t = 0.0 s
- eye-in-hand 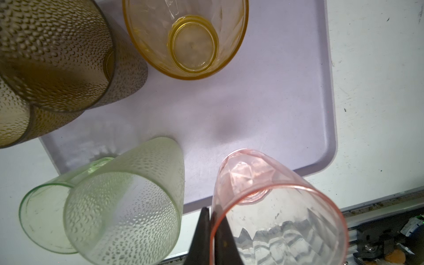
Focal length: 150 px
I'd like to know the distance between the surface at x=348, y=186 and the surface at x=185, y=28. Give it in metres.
approx. 0.337 m

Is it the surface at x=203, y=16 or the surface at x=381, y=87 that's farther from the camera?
the surface at x=381, y=87

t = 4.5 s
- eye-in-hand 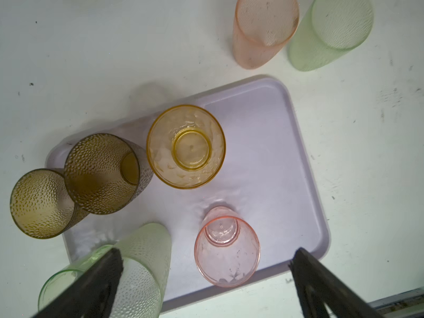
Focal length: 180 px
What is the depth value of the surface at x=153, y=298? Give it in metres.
approx. 0.162 m

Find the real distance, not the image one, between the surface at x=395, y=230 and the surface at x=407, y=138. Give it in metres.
approx. 0.137 m

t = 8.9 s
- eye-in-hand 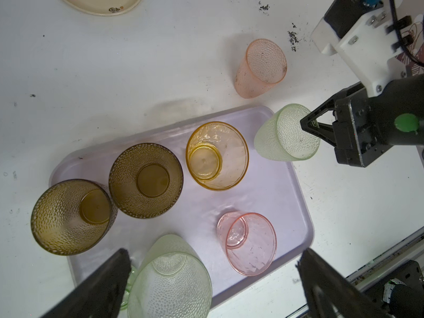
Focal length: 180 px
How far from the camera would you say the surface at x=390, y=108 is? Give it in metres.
approx. 0.152 m

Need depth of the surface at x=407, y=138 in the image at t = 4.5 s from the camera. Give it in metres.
approx. 0.293 m

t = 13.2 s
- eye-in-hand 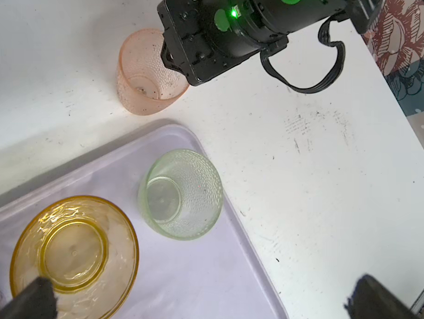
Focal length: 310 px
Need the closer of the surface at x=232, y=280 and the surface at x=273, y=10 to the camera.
the surface at x=273, y=10

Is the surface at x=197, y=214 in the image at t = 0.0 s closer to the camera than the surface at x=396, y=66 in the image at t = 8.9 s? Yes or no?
no

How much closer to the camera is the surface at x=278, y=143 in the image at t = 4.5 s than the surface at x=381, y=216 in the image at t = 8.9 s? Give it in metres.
0.123 m

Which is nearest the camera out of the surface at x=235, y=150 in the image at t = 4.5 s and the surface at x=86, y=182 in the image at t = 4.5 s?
the surface at x=86, y=182 in the image at t = 4.5 s

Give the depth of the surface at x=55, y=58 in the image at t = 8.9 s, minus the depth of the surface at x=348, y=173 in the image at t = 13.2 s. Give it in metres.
-0.204 m

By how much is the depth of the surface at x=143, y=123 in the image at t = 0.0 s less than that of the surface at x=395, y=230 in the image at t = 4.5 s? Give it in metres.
0.092 m

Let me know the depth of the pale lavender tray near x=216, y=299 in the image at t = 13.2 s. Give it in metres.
approx. 0.358 m

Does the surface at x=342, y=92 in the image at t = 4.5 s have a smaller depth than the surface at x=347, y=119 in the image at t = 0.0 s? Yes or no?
no

